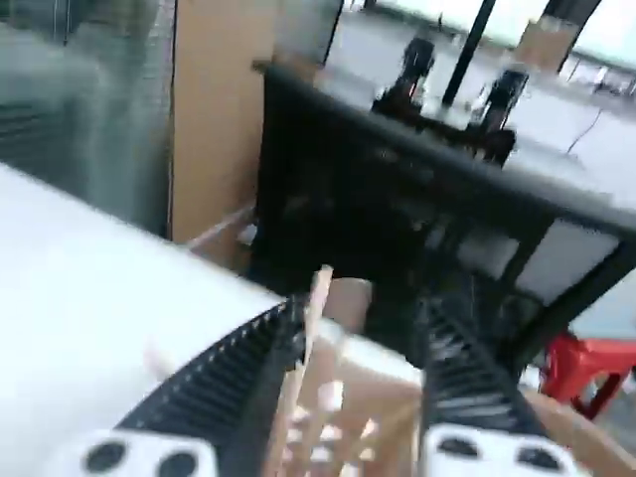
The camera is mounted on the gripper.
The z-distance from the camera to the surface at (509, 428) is 8.4 centimetres.
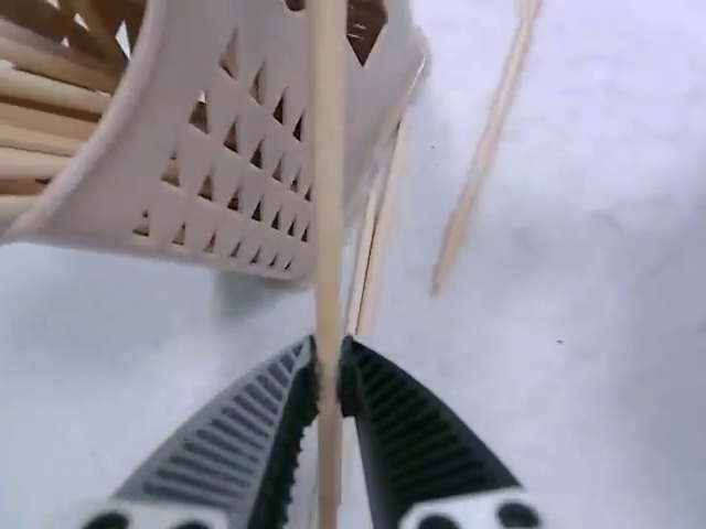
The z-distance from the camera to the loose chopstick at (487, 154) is 24.2 centimetres.
